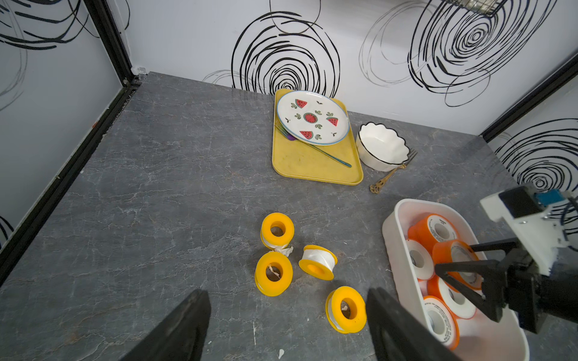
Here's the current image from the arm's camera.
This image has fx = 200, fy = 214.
What forward distance along the gripper's pointing direction separates the fingertips from the orange sealing tape spool @ (453,253) (centimeters)? Answer in JSON.
Answer: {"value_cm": 17.7}
Tell me whether the orange sealing tape spool @ (453,253) sits left of the fingers. Answer in JSON.
Answer: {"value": false}
